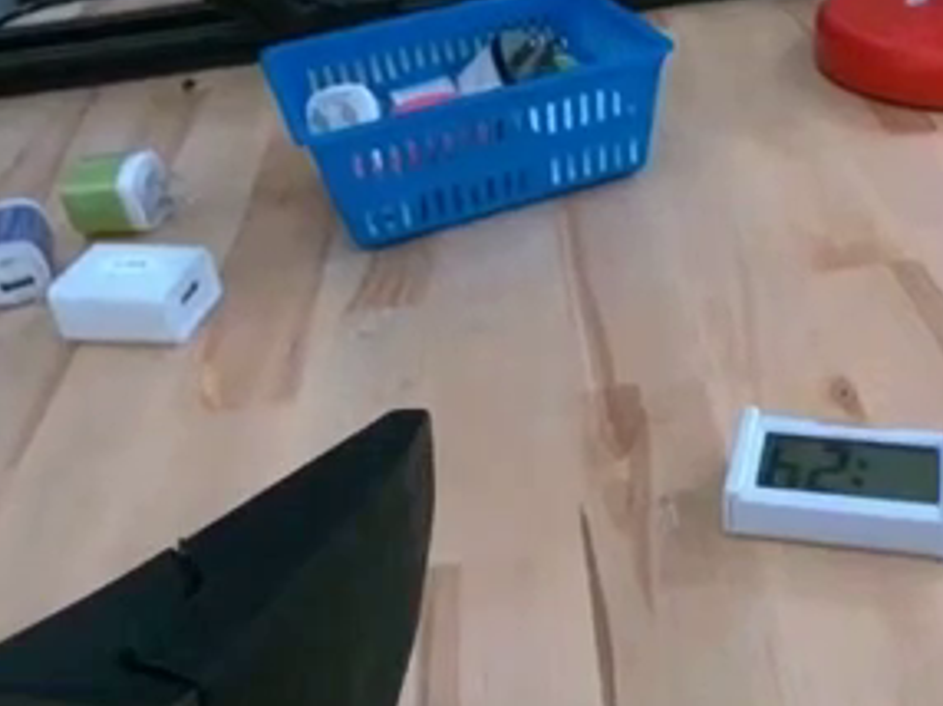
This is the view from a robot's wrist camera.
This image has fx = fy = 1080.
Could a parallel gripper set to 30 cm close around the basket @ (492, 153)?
Yes
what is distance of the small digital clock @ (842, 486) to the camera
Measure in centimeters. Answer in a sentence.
It's about 27.8 cm away.
